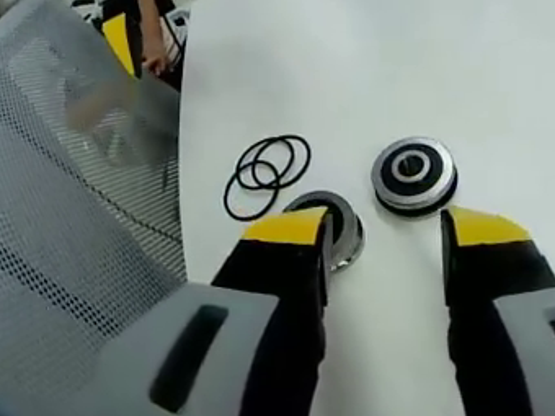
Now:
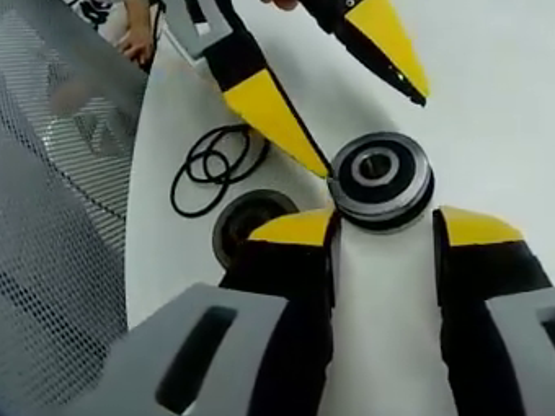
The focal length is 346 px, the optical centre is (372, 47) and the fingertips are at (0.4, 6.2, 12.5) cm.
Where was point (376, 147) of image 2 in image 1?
[411, 150]
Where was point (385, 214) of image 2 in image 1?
[421, 204]
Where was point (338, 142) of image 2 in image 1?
[374, 147]
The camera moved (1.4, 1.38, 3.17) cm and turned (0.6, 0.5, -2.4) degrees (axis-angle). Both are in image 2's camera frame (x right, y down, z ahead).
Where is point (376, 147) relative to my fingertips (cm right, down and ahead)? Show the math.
Match in image 1: (411, 150)
Lens distortion: small
Corrected for the turn = (411, 150) rotated by (-0.6, -0.5, 2.4) degrees = (404, 155)
Shift in x = 404 − 376 = 28 px
Pixels from centre = 404 − 372 = 32 px
Depth = (focal length × move right − pixels from centre × move ahead) / shift = (346 × 1.4 − 32 × 3.17) / 28 = (484.4 − 101.44) / 28 = 382.96 / 28 = 13.7 cm
Right of the camera ≈ 0.1 cm
Down from the camera ≈ 4.1 cm
From the fingertips = (right, down, depth) − fingertips = (0.1, 4.1, 13.7) − (0.4, 6.2, 12.5) = (-0.3, -2.1, 1.2) cm
Between the fingers? no
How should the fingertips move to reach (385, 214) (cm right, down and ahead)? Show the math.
Match in image 1: (421, 204)
Lens distortion: too large to triangulate
Depth ≈ 11.8 cm
Right of the camera ≈ 0.5 cm
Down from the camera ≈ 6.2 cm
From the fingertips = (right, down, depth) − fingertips = (0.5, 6.2, 11.8) − (0.4, 6.2, 12.5) = (0.1, 0.0, -0.7) cm
Between the fingers? yes
